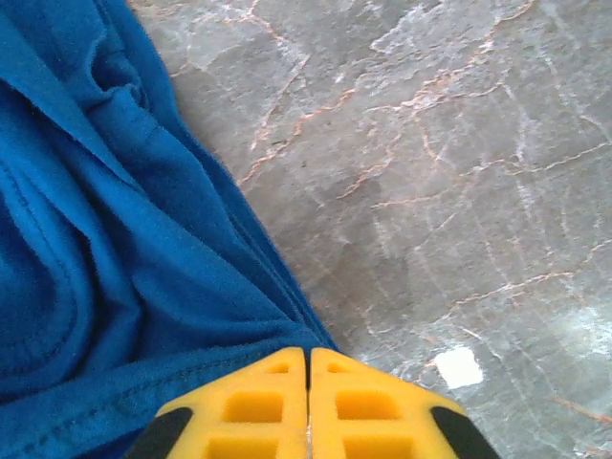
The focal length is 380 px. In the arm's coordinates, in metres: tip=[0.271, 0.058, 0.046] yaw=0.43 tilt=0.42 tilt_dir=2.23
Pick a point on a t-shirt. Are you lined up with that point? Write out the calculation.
T-shirt: at (115, 268)
Spot straight below the gripper: (320, 329)
Offset right in the picture ≈ -0.065 m
Offset up in the picture ≈ 0.021 m
Picture right, in the arm's axes = (cos(yaw), sin(yaw)) = (cos(0.43), sin(0.43)) = (0.909, 0.417)
Picture up, in the arm's axes = (-sin(yaw), cos(yaw)) = (-0.417, 0.909)
Move = offset right * picture right + offset up * picture up = -0.065 * (0.909, 0.417) + 0.021 * (-0.417, 0.909) = (-0.068, -0.008) m
Goal = tip + move = (0.271, 0.058) + (-0.068, -0.008) = (0.203, 0.050) m
Length of the move = sqrt((-0.068)^2 + (-0.008)^2) = 0.068 m
Lined up (within 0.02 m)? 0.068 >= 0.02, so no
